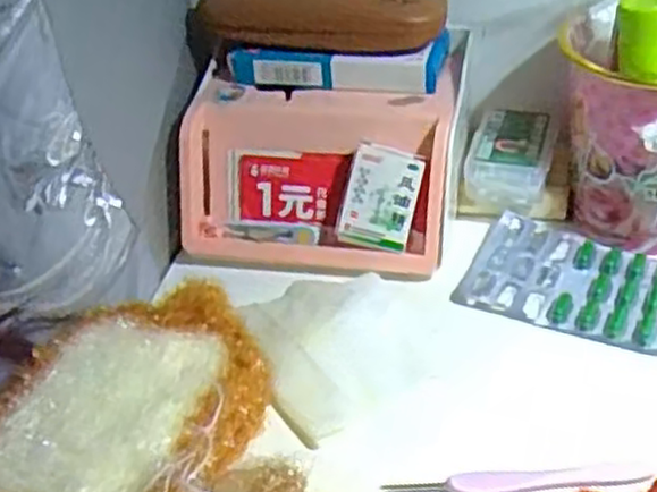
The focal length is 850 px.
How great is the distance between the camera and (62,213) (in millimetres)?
425

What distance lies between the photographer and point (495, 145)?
1.762 feet

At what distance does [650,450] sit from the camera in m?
0.403

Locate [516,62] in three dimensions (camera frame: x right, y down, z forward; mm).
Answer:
(129, -125, 575)

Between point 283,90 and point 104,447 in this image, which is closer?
point 104,447

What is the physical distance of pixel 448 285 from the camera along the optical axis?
1.679 feet

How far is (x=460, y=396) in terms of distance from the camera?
43.5 cm

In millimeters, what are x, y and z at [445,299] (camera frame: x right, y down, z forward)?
(69, 32, 497)

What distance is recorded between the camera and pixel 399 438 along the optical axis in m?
0.418

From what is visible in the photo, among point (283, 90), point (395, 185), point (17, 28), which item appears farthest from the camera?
point (283, 90)

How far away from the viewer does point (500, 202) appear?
53.4 centimetres

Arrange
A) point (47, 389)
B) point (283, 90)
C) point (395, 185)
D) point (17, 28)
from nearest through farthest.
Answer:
1. point (17, 28)
2. point (47, 389)
3. point (395, 185)
4. point (283, 90)

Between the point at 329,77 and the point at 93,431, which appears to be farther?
the point at 329,77

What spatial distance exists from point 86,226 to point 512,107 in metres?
0.299

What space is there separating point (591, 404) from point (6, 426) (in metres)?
0.285

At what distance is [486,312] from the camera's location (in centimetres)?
48.6

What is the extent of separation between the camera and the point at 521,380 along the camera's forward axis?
1.453ft

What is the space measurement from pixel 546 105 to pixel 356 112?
0.138m

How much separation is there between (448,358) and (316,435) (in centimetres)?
8.5

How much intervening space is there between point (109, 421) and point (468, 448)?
0.171 meters

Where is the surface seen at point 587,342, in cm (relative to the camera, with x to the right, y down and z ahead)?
(14.2, 5.3, 46.1)

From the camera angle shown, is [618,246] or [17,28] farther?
[618,246]

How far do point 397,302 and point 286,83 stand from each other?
0.163 metres
